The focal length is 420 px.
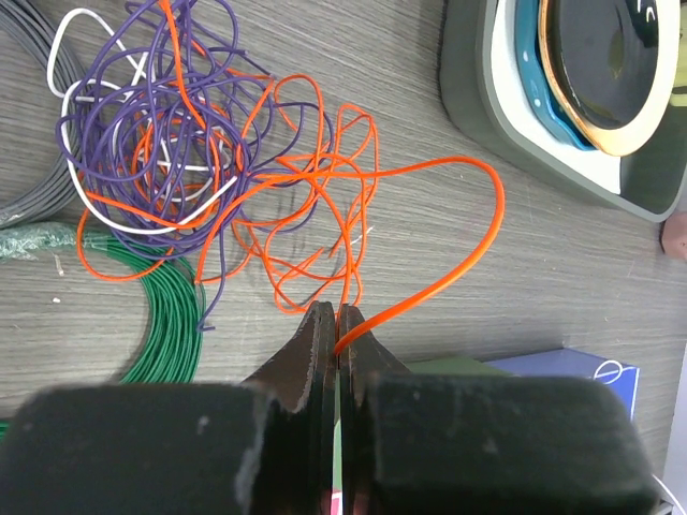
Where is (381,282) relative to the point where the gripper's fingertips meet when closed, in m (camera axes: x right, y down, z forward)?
(0.032, -0.001, 0.174)

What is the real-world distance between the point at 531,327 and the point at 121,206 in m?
0.398

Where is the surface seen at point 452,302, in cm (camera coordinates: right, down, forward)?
(9.4, 3.7, 36.8)

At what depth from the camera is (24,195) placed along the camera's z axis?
0.633 ft

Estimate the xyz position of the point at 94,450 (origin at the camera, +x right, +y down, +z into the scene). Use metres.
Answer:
(-0.018, 0.014, 0.031)

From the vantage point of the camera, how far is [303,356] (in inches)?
3.65

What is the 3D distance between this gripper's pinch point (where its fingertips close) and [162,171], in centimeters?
13.1

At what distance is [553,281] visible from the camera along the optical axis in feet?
1.476

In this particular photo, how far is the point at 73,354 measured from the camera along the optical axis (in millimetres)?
217

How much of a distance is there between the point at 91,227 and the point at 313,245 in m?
0.132

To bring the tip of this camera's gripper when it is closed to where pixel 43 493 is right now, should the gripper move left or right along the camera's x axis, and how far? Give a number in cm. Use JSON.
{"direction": "left", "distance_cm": 1.7}

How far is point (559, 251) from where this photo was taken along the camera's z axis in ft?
1.481

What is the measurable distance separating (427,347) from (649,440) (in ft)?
1.750

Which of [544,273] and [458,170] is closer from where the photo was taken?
[458,170]

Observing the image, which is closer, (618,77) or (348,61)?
(348,61)

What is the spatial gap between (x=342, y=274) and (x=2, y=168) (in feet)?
0.651

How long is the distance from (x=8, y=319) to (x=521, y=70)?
375mm

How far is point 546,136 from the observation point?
1.182 feet

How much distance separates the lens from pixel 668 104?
47.6cm

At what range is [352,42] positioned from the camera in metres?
0.286

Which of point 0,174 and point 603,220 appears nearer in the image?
point 0,174

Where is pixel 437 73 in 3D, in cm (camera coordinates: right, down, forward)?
(7.3, -14.7, 33.1)

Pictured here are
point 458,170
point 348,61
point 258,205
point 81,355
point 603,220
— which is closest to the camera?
point 81,355

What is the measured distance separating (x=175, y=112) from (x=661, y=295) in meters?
0.691

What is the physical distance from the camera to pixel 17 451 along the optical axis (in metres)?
0.031

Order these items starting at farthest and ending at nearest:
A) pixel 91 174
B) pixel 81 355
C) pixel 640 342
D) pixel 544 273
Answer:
pixel 640 342 → pixel 544 273 → pixel 81 355 → pixel 91 174

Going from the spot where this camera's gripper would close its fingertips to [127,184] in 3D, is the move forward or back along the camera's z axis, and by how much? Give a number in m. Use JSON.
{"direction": "forward", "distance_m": 0.053}
